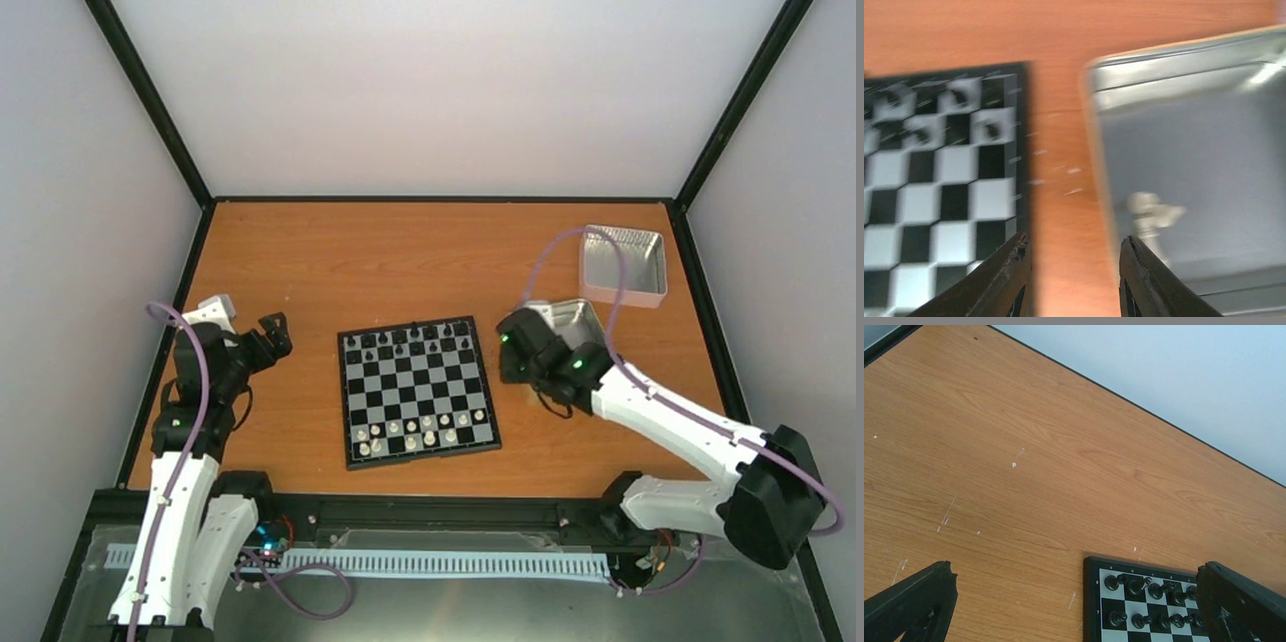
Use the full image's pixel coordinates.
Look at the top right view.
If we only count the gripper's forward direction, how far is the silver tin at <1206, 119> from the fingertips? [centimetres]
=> about 14.5 cm
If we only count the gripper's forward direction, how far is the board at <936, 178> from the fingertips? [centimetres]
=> about 11.4 cm
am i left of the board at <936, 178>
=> no
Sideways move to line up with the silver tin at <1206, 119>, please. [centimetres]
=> right 11.2 cm
